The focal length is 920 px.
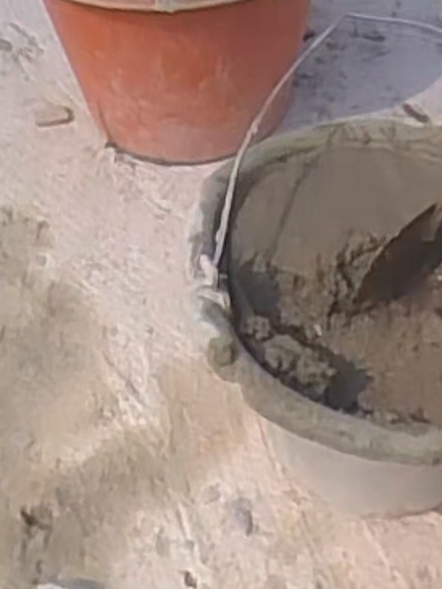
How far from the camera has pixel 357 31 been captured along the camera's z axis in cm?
94.6

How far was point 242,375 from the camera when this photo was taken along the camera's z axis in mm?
475

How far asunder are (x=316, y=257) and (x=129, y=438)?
202mm

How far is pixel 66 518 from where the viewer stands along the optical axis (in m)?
0.63

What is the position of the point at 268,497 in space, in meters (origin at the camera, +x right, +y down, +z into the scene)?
(0.031, 0.133, 0.621)

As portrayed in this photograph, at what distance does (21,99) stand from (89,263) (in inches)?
10.01

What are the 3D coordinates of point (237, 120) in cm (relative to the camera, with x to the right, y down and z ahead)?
(1.5, -15.4, 79.6)

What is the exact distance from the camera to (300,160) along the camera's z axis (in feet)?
2.02

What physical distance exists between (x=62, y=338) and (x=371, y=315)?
11.03 inches

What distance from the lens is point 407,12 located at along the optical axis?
97.5 centimetres

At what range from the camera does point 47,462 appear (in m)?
0.65

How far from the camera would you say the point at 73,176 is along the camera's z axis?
2.812 feet

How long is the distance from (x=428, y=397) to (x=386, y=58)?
0.52m

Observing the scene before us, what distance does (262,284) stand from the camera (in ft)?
1.84

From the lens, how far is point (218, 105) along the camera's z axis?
0.78 meters

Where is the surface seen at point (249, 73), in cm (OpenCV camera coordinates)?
(2.3, -18.3, 74.6)
